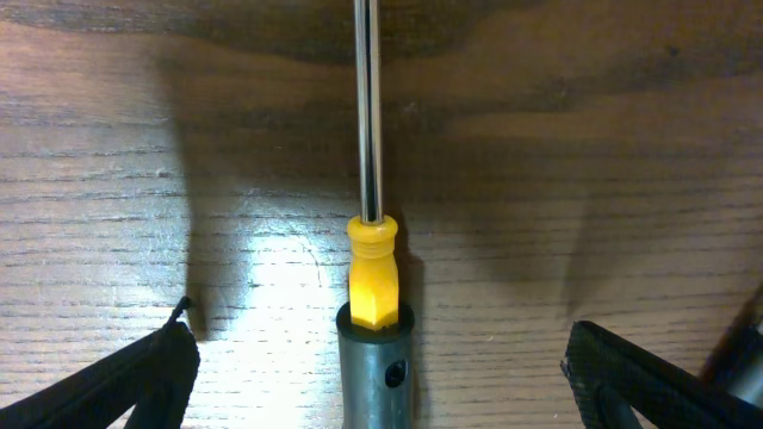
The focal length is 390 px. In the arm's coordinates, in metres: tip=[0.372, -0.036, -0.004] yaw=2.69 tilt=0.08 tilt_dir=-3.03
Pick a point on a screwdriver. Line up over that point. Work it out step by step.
Screwdriver: pixel (374, 317)
Going straight down, the gripper lands at: (377, 354)
Gap right in the picture ≈ -0.001 m
Gap up in the picture ≈ 0.015 m
Picture right, in the arm's axes = (cos(yaw), sin(yaw)) = (cos(2.69), sin(2.69)) = (-0.900, 0.436)
Picture up, in the arm's axes = (-sin(yaw), cos(yaw)) = (-0.436, -0.900)
Move = gap right * picture right + gap up * picture up = -0.001 * (-0.900, 0.436) + 0.015 * (-0.436, -0.900) = (-0.006, -0.014) m
Goal = tip + move = (0.372, -0.036) + (-0.006, -0.014) = (0.366, -0.050) m
Length of the move = sqrt((-0.006)^2 + (-0.014)^2) = 0.015 m
Lined up to begin with (within 0.02 m)? 0.015 < 0.02, so yes
